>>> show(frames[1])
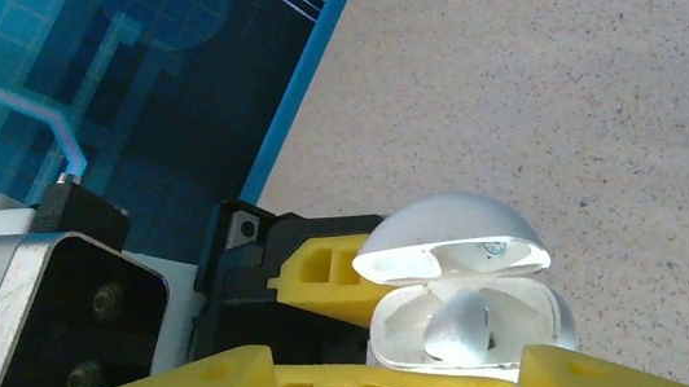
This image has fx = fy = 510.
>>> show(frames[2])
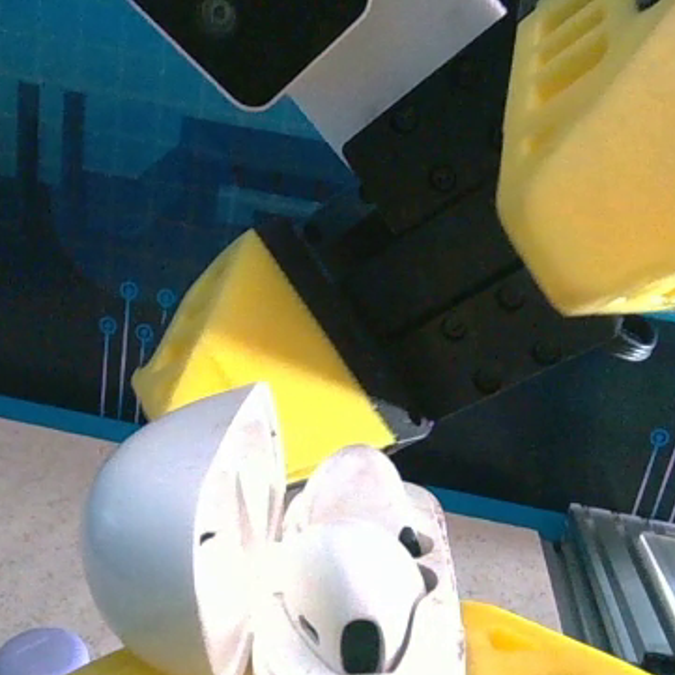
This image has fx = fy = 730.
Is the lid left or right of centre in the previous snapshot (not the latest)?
right
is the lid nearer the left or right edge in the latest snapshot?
left
